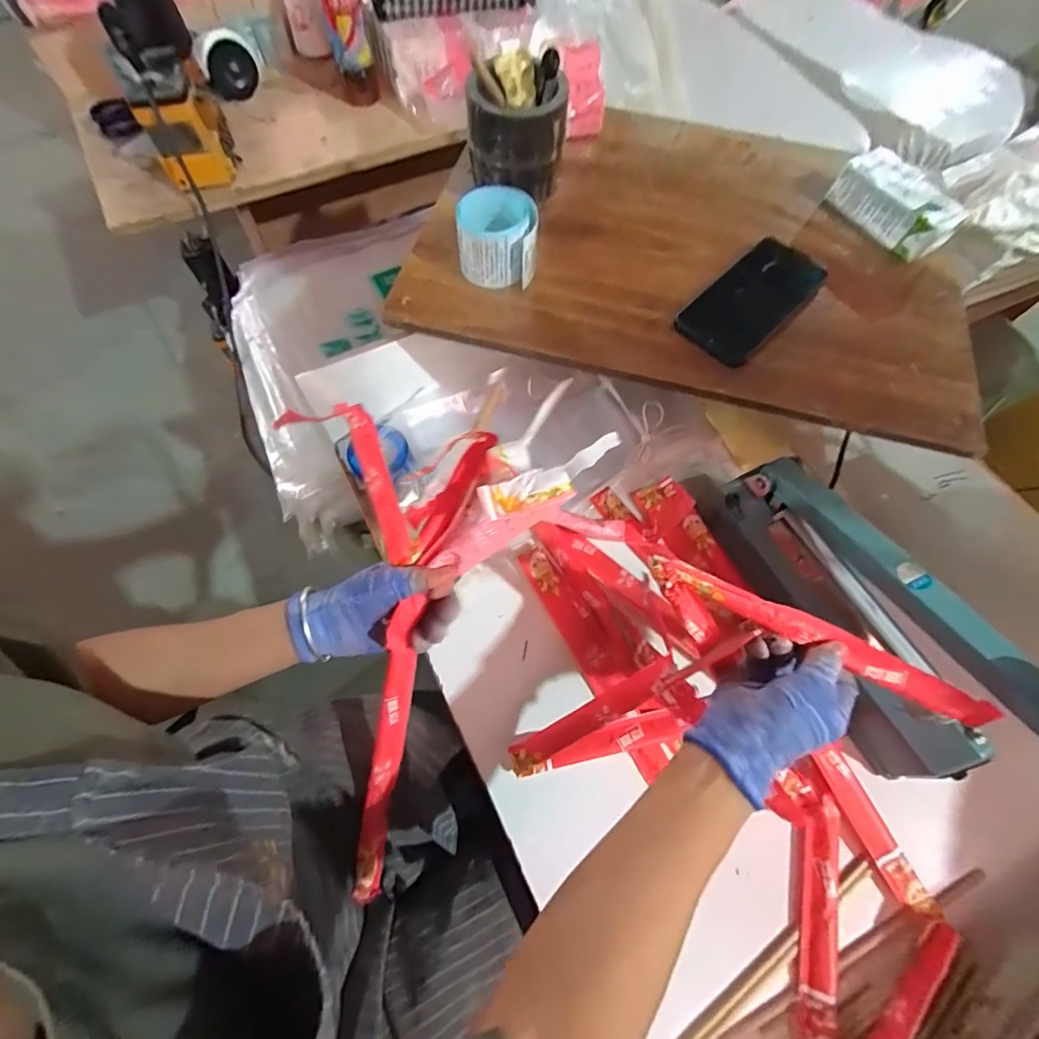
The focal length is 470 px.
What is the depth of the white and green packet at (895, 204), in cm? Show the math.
Edge pixels: (846, 165), (946, 241)
Actual span ≈ 13.3 cm
Apparent span = √((946 - 846)² + (241 - 165)²) = 126 px
Distance from the camera = focal length · actual span / apparent span = 470 · 13.3 / 126 = 49.6 cm
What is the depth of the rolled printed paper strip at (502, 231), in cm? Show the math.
Edge pixels: (496, 185), (496, 290)
Actual span ≈ 9.8 cm
Apparent span = 290 - 185 = 105 px
Distance from the camera = focal length · actual span / apparent span = 470 · 9.8 / 105 = 43.9 cm
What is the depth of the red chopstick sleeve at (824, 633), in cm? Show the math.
Edge pixels: (651, 557), (993, 722)
Actual span ≈ 27.6 cm
Apparent span = √((993 - 651)² + (722 - 557)²) = 380 px
Distance from the camera = focal length · actual span / apparent span = 470 · 27.6 / 380 = 34.1 cm
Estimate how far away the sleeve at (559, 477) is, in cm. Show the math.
Edge pixels: (478, 488), (607, 453)
Actual span ≈ 10.2 cm
Apparent span = √((607 - 478)² + (488 - 453)²) = 134 px
Distance from the camera = focal length · actual span / apparent span = 470 · 10.2 / 134 = 35.8 cm
